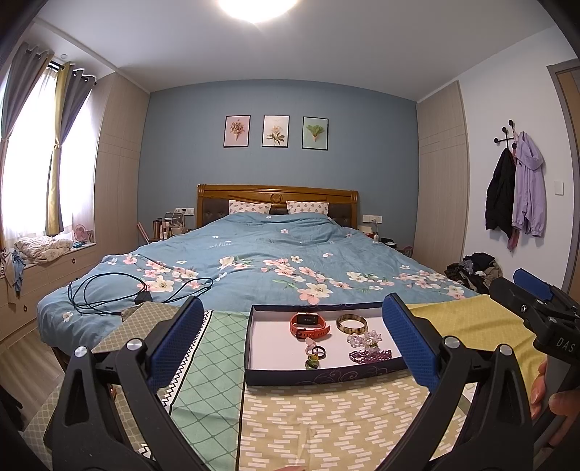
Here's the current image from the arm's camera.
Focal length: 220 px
farther item, the surface at (166, 326) vs the surface at (163, 172): The surface at (163, 172)
the surface at (206, 112) distance from viewpoint: 2.30 m
viewer distance to the surface at (154, 159): 2.35 m
depth at the surface at (383, 84): 2.12 m
the surface at (326, 98) camera distance: 2.33 m
